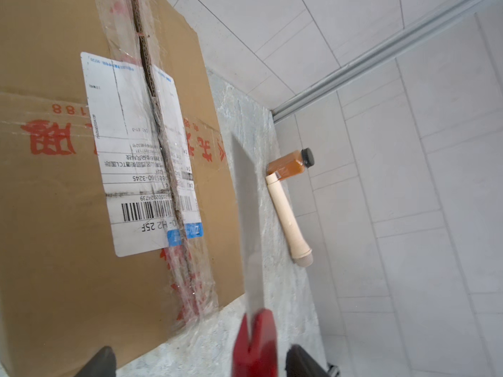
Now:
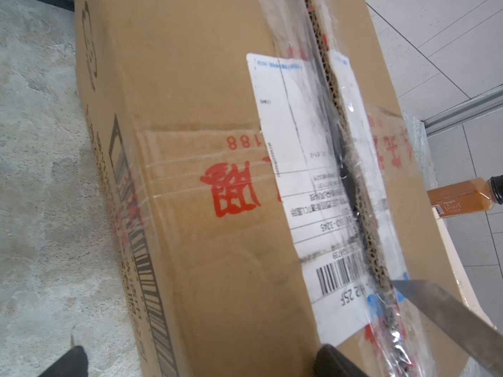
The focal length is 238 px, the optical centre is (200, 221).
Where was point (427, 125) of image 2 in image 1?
[274, 114]
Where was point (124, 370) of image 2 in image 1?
hidden
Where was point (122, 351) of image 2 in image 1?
hidden
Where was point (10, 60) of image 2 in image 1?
out of view
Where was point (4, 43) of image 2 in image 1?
out of view
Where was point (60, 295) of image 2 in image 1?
out of view
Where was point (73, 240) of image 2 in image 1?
out of view
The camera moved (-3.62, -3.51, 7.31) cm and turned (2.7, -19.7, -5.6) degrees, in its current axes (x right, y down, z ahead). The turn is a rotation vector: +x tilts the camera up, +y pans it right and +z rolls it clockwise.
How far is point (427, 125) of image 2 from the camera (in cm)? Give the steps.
Same point in image 1: (274, 114)
Lens distortion: small, but non-square pixels can throw off triangulation
Depth by eye ≈ 58.5 cm
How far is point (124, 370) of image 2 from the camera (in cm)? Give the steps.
Same point in image 1: hidden, so can't triangulate
Depth by eye ≈ 17.5 cm
